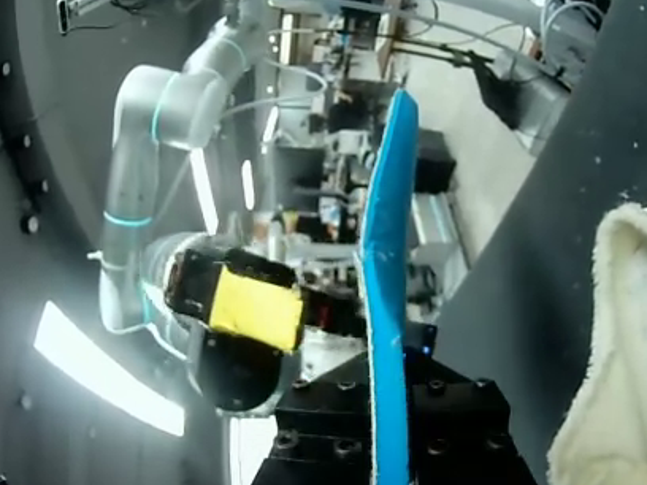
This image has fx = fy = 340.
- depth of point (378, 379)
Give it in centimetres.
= 7.8
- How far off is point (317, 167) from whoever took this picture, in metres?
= 2.373
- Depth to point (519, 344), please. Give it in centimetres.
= 27.4
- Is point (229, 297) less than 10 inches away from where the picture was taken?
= Yes
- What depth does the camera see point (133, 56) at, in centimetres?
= 302.0
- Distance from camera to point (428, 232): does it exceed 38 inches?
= Yes
